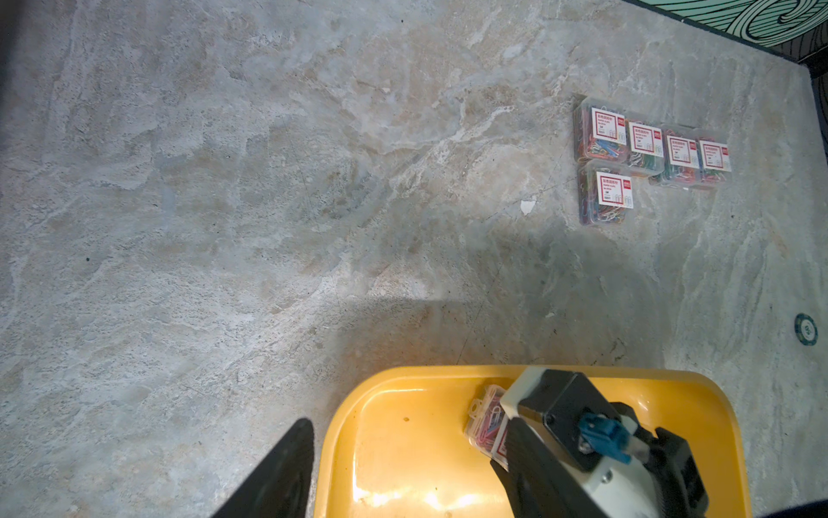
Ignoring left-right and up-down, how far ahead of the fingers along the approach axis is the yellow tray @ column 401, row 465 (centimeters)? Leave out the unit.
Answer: 8.2
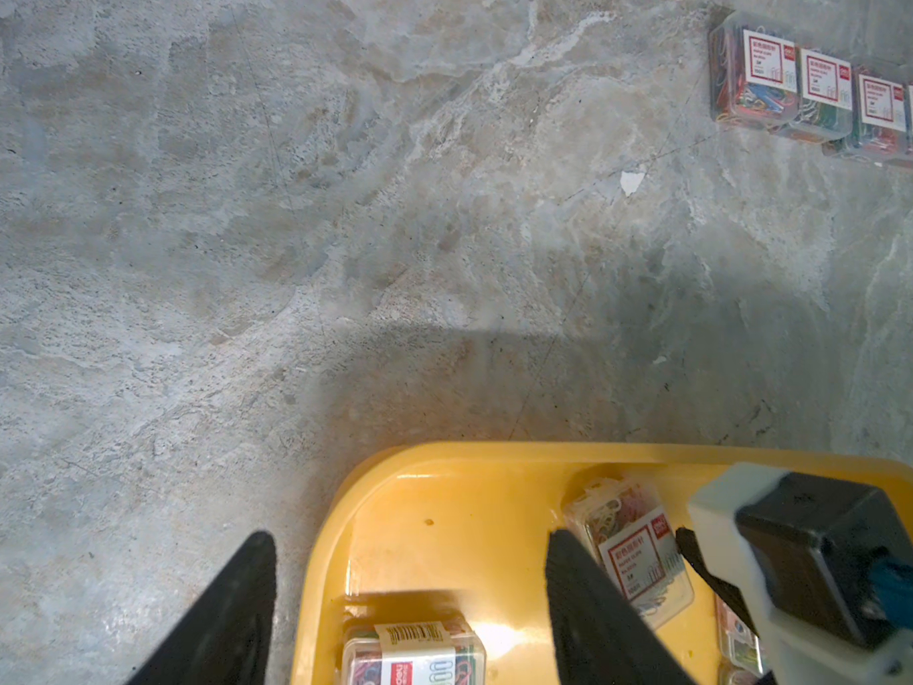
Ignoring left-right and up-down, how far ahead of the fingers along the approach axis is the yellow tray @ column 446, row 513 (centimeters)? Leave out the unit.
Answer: 10.2
